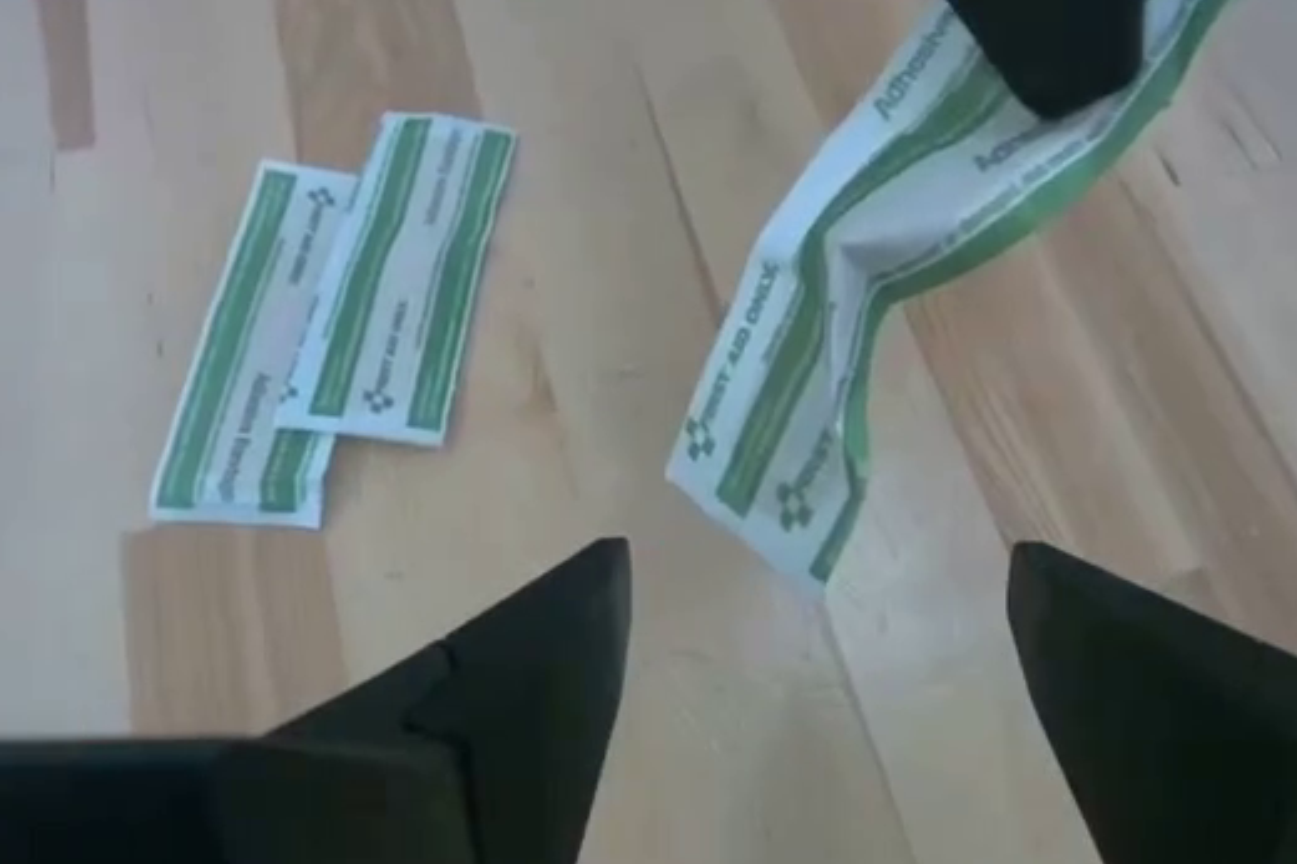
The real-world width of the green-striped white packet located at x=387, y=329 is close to 35 millimetres.
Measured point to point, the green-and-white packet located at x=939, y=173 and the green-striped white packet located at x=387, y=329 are 141 millimetres apart.
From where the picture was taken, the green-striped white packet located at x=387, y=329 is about 185 millimetres away.
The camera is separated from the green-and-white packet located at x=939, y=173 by 92 millimetres.
